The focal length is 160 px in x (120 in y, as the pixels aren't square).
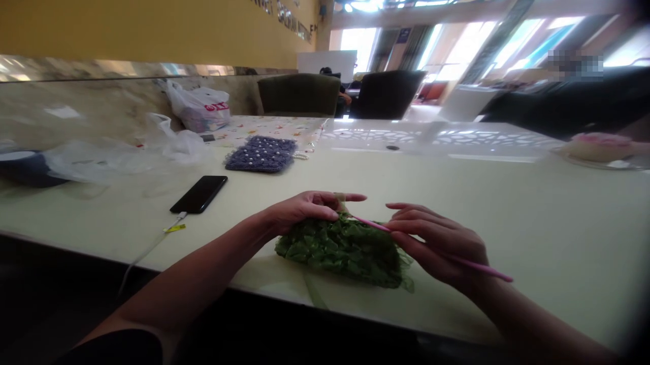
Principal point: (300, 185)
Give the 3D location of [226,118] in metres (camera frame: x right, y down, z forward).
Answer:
(-0.449, -0.541, 0.960)

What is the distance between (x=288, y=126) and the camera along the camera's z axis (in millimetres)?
950

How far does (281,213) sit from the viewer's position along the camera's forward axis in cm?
20.6

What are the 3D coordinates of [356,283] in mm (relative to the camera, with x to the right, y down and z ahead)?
(72, 167, 204)

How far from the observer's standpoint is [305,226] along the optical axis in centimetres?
21.4

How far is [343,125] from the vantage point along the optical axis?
559.8 cm

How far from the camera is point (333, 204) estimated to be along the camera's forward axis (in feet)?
0.823

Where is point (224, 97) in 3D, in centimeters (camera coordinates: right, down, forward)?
(-44.0, -68.1, 91.4)

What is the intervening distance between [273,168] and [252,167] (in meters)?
0.072

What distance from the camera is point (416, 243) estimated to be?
162 millimetres

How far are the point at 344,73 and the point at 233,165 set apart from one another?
3.329 m

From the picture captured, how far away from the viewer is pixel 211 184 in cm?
44.8

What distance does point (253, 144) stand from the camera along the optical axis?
0.630 m

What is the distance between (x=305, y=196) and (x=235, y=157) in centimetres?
41.6

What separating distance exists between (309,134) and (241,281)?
821mm

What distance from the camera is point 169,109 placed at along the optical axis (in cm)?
80.9

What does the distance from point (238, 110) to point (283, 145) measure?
114.1cm

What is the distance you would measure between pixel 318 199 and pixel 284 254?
112 mm
